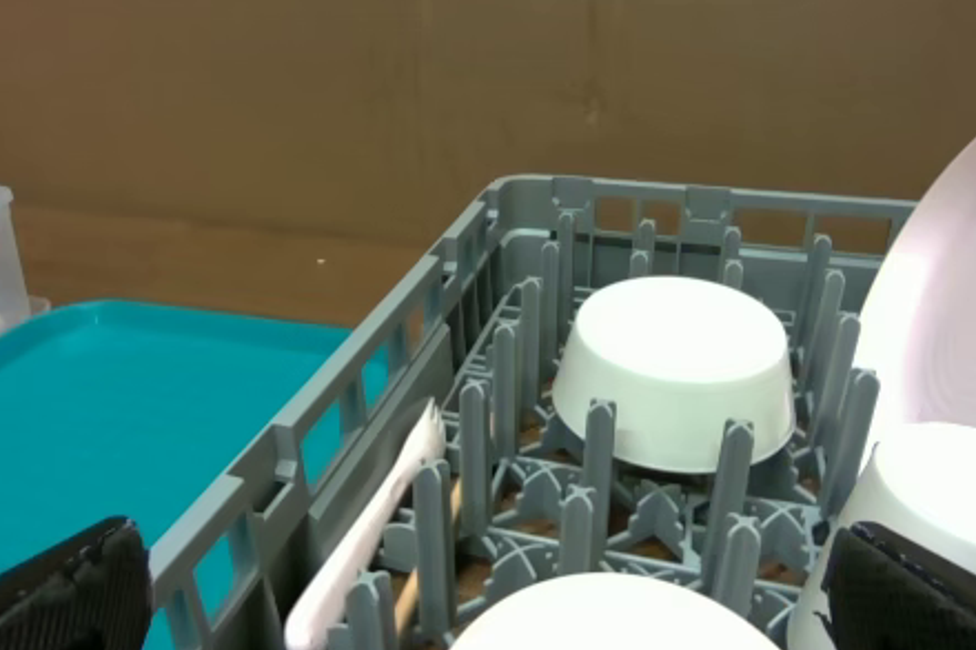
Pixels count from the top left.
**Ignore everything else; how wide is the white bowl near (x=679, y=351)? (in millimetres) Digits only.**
104

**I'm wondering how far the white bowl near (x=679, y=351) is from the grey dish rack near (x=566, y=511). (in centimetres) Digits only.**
11.3

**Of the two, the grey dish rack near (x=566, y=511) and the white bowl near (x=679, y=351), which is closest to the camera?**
grey dish rack

